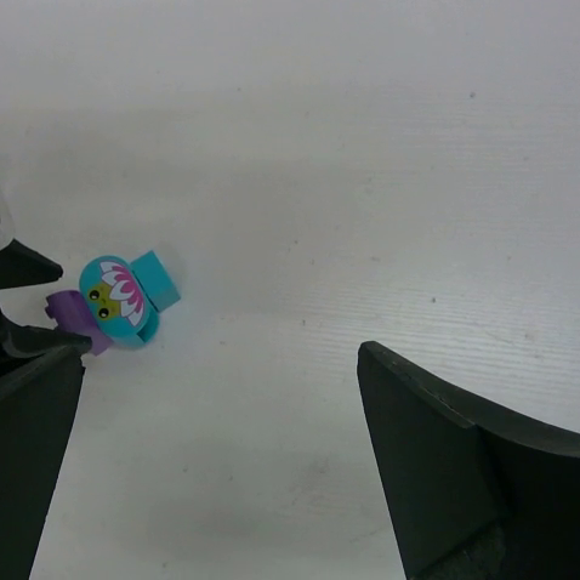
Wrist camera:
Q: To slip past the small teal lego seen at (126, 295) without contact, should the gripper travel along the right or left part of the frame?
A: right
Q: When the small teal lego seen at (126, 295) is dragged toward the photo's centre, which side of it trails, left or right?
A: left
